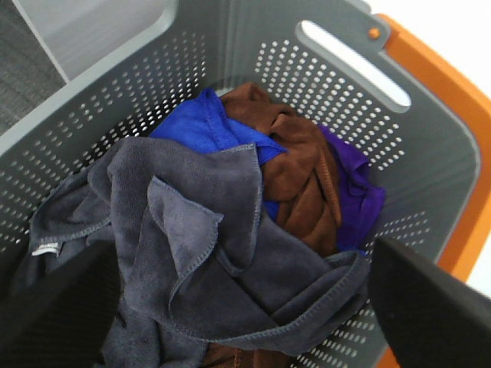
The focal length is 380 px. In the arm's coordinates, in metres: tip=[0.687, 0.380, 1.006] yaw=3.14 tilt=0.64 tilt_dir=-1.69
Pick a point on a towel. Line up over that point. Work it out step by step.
Towel: at (208, 253)
Spot straight below the gripper: (216, 271)
Gap right in the image ~ -0.008 m
Gap up in the image ~ 0.011 m
Image right, in the arm's axes = (cos(yaw), sin(yaw)) = (cos(3.14), sin(3.14)) = (-1.000, 0.002)
Image up, in the arm's axes = (-sin(yaw), cos(yaw)) = (-0.002, -1.000)
Move = gap right * image right + gap up * image up = -0.008 * (-1.000, 0.002) + 0.011 * (-0.002, -1.000) = (0.008, -0.011) m
New position = tip + move = (0.687, 0.380) + (0.008, -0.011) = (0.695, 0.369) m
Length of the move = sqrt(0.008**2 + (-0.011)**2) = 0.014 m
Lined up before the move (within 0.02 m)? 0.014 < 0.02, so yes
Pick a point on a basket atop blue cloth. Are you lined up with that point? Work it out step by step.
Basket atop blue cloth: at (199, 126)
Spot straight below the gripper: (216, 271)
Gap right in the image ~ -0.018 m
Gap up in the image ~ 0.131 m
Image right, in the arm's axes = (cos(yaw), sin(yaw)) = (cos(3.14), sin(3.14)) = (-1.000, 0.002)
Image up, in the arm's axes = (-sin(yaw), cos(yaw)) = (-0.002, -1.000)
Move = gap right * image right + gap up * image up = -0.018 * (-1.000, 0.002) + 0.131 * (-0.002, -1.000) = (0.018, -0.131) m
New position = tip + move = (0.687, 0.380) + (0.018, -0.131) = (0.705, 0.249) m
Length of the move = sqrt(0.018**2 + (-0.131)**2) = 0.132 m
Lined up (within 0.02 m)? 0.132 >= 0.02, so no
